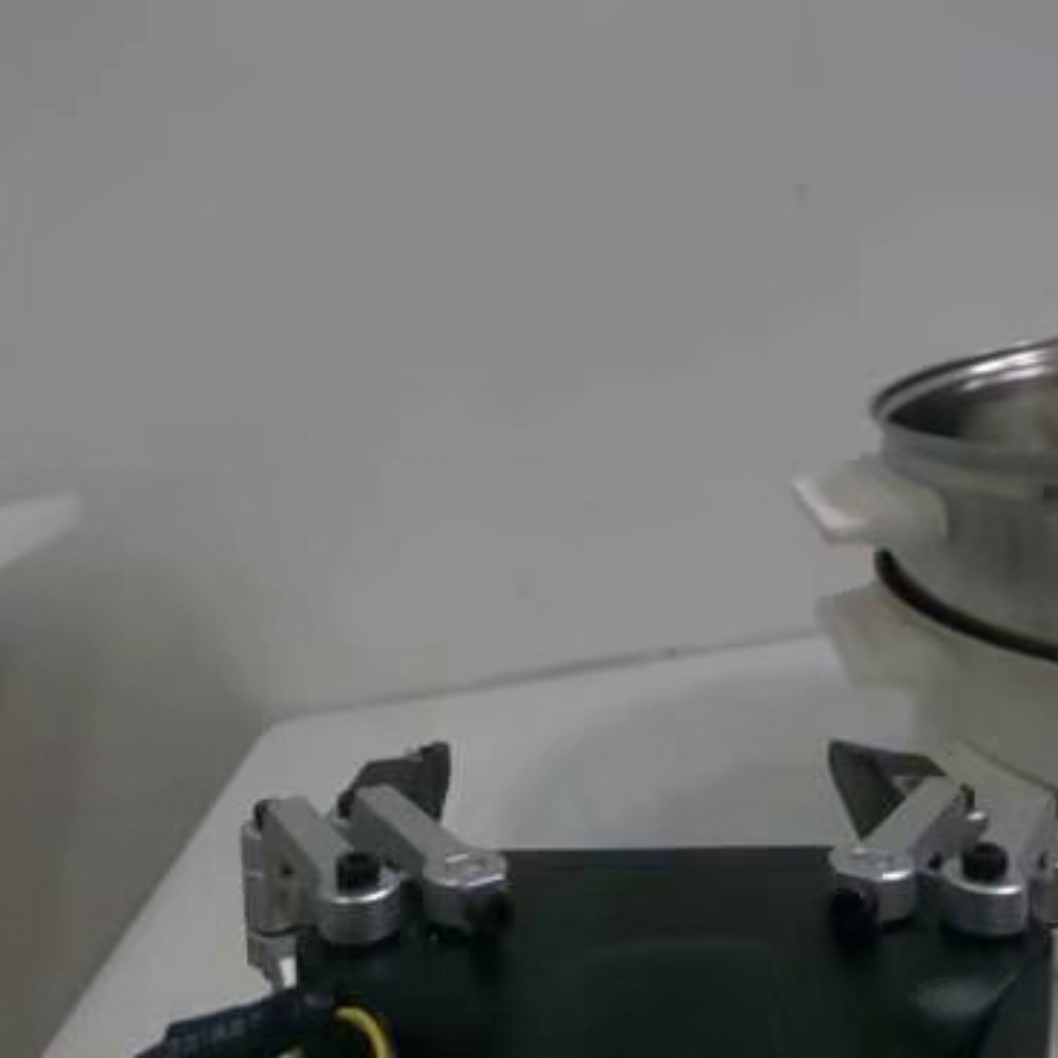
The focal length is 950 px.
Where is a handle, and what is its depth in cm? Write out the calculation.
Pixel: (866, 504)
Opposite edges: (816, 526), (934, 488)
Apparent span = √((934 − 816)² + (526 − 488)²) = 124 px
Physical span ≈ 4.6 cm
Depth = focal length × physical span ÷ apparent span = 950 × 4.6 ÷ 124 = 35.2 cm
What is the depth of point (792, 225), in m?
0.644
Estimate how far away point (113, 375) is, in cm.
65.7
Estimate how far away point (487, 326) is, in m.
0.656
